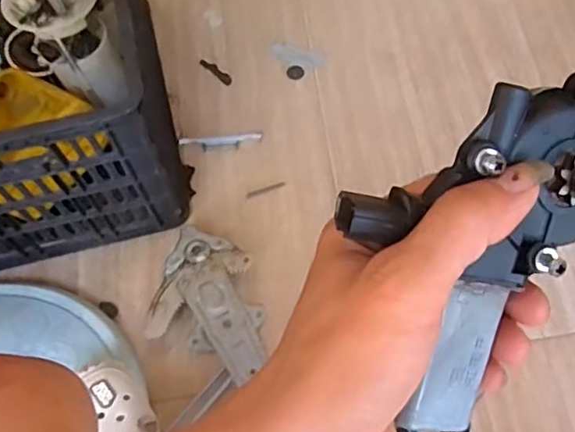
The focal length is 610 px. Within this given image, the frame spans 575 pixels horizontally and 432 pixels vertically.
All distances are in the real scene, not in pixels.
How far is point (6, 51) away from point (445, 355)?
0.909 m

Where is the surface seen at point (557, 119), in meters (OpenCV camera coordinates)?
(0.100, -0.036, 0.216)

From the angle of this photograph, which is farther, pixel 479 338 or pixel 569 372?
pixel 569 372

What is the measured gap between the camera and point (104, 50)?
0.858 metres

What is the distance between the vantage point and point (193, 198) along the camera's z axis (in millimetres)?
887

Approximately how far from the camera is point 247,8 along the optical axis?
41.12 inches

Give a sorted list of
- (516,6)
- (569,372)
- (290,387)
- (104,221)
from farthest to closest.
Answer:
(516,6) > (104,221) > (569,372) > (290,387)

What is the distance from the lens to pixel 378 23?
102.4cm

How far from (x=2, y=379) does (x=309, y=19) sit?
0.843 meters

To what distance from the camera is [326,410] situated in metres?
0.190

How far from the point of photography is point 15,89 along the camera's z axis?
0.927 metres

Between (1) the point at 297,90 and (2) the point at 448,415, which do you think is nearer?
(2) the point at 448,415

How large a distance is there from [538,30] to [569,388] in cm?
59.4

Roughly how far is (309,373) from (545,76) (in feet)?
2.908

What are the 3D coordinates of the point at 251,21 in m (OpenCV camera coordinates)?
(-0.057, -0.323, 1.032)

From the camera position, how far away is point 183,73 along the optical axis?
0.990 m

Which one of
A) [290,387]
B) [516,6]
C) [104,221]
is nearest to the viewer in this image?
[290,387]

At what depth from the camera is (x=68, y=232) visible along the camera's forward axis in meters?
0.827

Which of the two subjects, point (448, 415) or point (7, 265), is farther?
point (7, 265)

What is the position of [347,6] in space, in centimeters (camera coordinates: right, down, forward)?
(10.4, -35.5, 103.7)

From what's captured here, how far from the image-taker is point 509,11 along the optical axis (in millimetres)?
1019

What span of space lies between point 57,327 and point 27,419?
49.1 centimetres

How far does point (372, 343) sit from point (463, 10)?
0.971 meters
